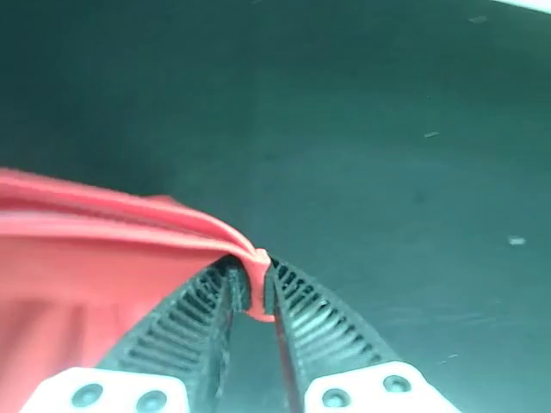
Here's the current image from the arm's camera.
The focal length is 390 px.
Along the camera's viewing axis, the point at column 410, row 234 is 0.322 m out.
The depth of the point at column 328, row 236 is 0.308 m.
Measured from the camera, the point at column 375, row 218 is 0.318 m away.
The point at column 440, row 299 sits 0.318 m from the camera.
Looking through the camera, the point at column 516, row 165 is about 0.351 m away.
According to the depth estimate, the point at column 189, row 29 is 0.311 m from the camera.
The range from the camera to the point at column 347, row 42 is 0.336 m.
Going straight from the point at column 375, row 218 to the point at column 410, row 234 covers 0.032 m.
